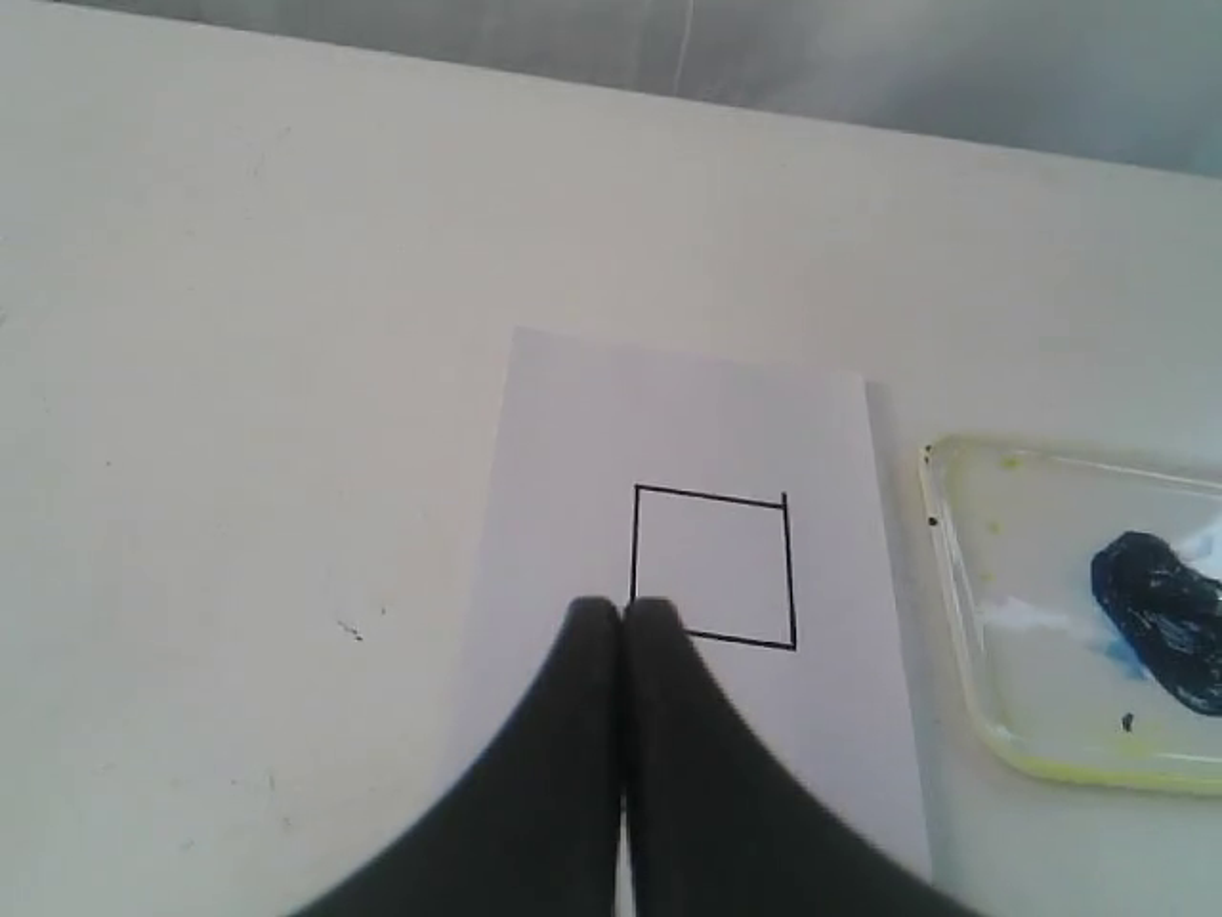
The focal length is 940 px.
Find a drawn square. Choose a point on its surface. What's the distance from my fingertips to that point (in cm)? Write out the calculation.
Where the fingertips would meet: at (620, 666), depth: about 12.0 cm
Drawn square: at (711, 566), depth: about 47.4 cm
Forward = object depth - fingertip depth = 47.4 - 12.0 = 35.4 cm
Right of the fingertips: about 5.1 cm
Down from the fingertips: about 4.4 cm
Distance = sqrt(forward^2 + right^2 + down^2) = sqrt(35.4^2 + 5.1^2 + 4.4^2) = 36.0 cm
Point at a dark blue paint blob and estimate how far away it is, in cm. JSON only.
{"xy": [1163, 619], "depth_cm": 49.2}
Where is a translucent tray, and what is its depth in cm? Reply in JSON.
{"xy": [965, 652], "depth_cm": 46.7}
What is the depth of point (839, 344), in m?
0.586
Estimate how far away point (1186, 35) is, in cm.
71.7
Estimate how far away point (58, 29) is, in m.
0.649
